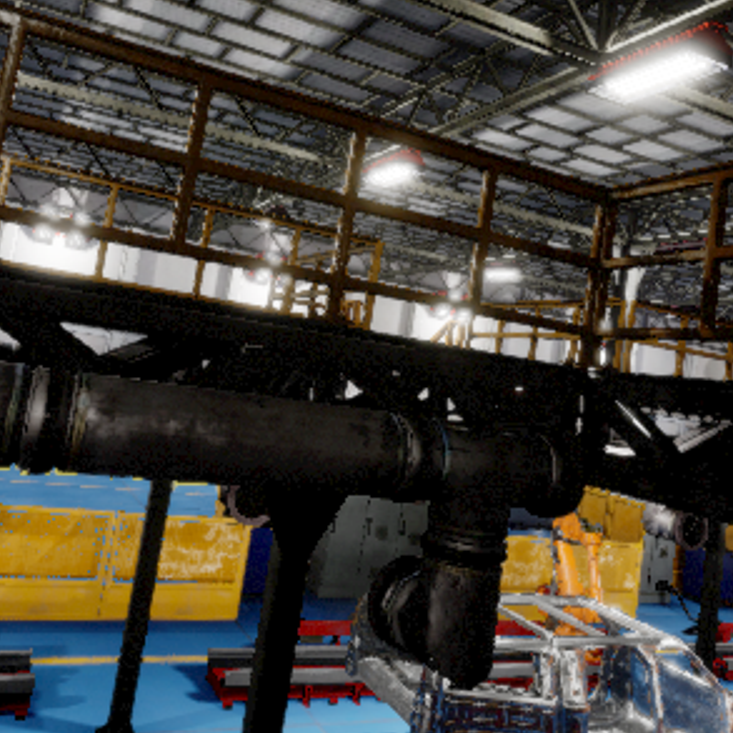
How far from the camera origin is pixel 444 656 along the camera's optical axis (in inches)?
189

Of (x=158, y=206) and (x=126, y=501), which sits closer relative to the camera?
(x=126, y=501)

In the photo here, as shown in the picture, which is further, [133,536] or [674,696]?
[133,536]

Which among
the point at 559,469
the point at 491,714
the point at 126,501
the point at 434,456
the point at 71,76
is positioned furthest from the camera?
the point at 126,501

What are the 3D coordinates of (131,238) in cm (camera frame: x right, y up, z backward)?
(-129, 72, -439)

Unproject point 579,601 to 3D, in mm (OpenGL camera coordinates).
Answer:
(2362, -2539, -9088)

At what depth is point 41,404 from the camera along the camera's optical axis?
3.78 metres

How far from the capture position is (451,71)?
12.8 metres

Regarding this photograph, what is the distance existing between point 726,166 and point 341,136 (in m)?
13.2

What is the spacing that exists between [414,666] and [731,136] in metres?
10.9

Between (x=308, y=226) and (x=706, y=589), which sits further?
(x=706, y=589)

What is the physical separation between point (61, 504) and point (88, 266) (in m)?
12.0

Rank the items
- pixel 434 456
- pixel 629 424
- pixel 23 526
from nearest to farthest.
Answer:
pixel 434 456, pixel 629 424, pixel 23 526

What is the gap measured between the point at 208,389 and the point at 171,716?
618 centimetres

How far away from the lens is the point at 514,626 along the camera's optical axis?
12.2m

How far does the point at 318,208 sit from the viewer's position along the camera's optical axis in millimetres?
26050

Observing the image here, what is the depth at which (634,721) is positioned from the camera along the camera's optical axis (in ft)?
31.6

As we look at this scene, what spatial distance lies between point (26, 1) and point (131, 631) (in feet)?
33.3

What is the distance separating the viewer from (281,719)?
16.1ft

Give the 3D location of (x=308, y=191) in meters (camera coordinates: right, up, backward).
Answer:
(-0.35, 1.09, -4.80)

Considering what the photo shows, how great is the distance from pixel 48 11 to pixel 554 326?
447 inches

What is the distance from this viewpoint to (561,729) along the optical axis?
7237mm

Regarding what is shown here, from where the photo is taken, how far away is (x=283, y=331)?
4.83m
